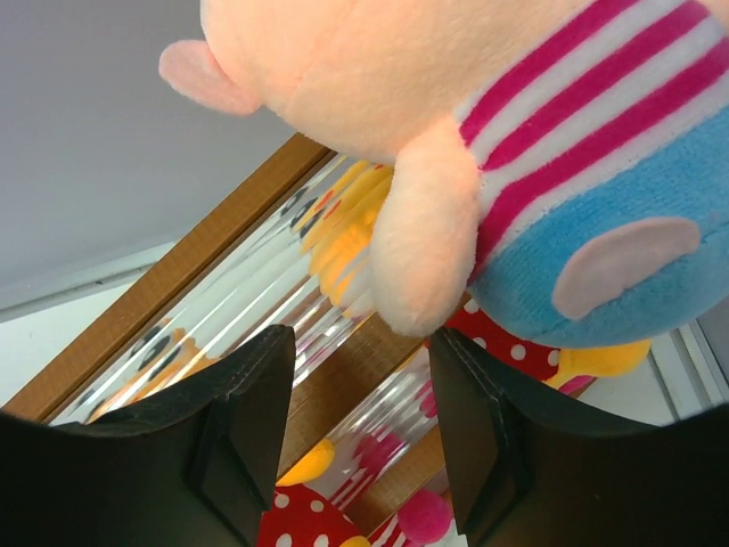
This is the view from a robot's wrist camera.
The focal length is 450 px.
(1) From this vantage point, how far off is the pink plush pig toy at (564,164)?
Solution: 8.6 centimeters
